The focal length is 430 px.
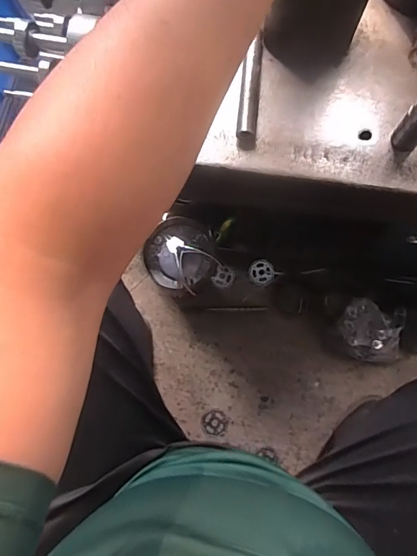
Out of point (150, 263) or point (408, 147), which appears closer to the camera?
point (408, 147)

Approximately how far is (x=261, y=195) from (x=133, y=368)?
504 millimetres

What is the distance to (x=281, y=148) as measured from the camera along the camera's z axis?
469 mm

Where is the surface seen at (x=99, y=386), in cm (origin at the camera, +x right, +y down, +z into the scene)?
(-10.7, 10.5, 44.5)

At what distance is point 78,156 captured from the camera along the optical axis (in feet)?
0.607

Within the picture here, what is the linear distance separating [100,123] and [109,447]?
0.357 metres

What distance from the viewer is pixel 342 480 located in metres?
0.476

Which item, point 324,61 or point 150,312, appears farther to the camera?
point 150,312

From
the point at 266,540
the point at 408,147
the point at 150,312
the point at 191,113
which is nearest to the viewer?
the point at 191,113

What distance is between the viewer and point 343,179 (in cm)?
46.4

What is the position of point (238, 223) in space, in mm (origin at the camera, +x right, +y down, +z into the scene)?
(64, -116, 877)

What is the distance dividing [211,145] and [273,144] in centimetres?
7.1

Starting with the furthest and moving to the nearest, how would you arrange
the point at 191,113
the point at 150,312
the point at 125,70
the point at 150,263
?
the point at 150,312
the point at 150,263
the point at 191,113
the point at 125,70

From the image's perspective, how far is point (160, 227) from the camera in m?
0.759

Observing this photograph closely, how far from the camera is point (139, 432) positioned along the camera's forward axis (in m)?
0.479

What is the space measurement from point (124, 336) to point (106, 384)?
0.049 meters

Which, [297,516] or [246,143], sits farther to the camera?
[246,143]

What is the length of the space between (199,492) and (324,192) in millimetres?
611

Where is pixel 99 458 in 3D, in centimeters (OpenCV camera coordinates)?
(-10.5, 17.2, 44.5)

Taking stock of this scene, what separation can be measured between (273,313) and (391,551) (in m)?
0.488

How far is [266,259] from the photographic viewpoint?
882mm

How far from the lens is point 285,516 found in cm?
39.0

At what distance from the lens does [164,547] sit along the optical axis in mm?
347
